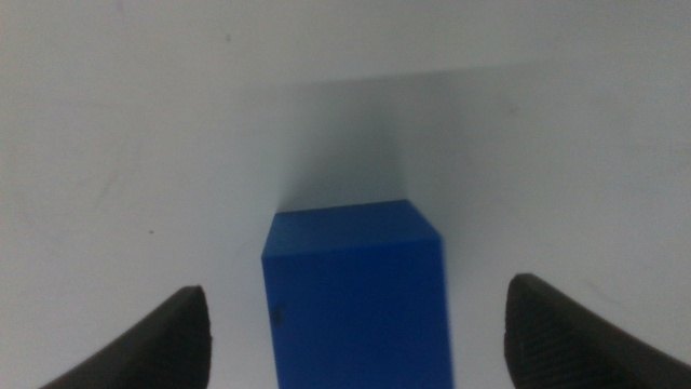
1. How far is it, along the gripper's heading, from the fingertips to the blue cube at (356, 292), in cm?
1.1 cm
